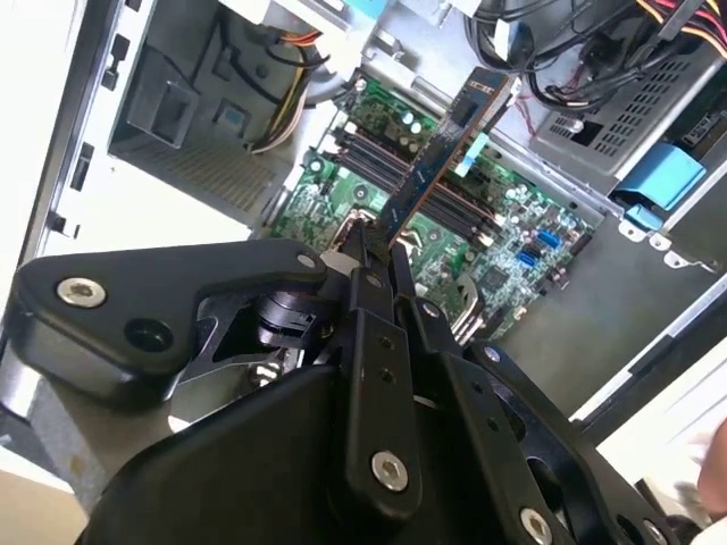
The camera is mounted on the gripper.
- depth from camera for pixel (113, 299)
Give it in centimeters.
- Around 6.9 cm.
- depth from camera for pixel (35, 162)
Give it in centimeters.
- Around 21.6 cm.
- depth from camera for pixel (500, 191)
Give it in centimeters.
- Around 37.7 cm.
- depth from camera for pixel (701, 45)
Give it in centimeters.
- Around 23.1 cm.
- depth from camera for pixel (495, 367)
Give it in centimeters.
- Around 11.0 cm.
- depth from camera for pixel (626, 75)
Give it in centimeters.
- Around 26.2 cm.
